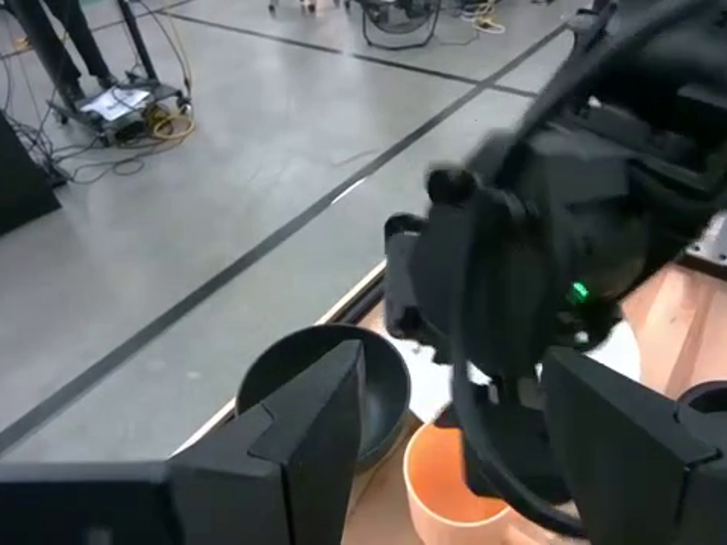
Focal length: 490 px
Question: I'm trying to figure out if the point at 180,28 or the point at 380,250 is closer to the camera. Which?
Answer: the point at 380,250

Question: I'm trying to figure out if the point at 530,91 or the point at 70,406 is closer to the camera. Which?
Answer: the point at 70,406

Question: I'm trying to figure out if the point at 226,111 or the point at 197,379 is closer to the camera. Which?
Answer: the point at 197,379

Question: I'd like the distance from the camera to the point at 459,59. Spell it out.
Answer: three hundred twenty-eight centimetres

